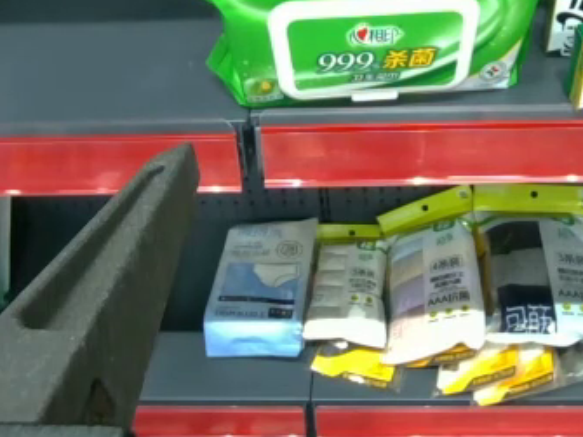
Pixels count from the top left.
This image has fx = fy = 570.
1. How far is the spot at 246,235 beyond the spot at 395,26 as seen from the camera?
Roughly 49.5 centimetres
2. Measure the straight-line distance from the spot at 366,23 to the spot at 65,154.
Roughly 21.2 centimetres
3. The spot at 502,164 — depth?
Roughly 33.2 centimetres
4. Need to know the nearer one: the spot at 65,154 or the spot at 549,159.
The spot at 549,159
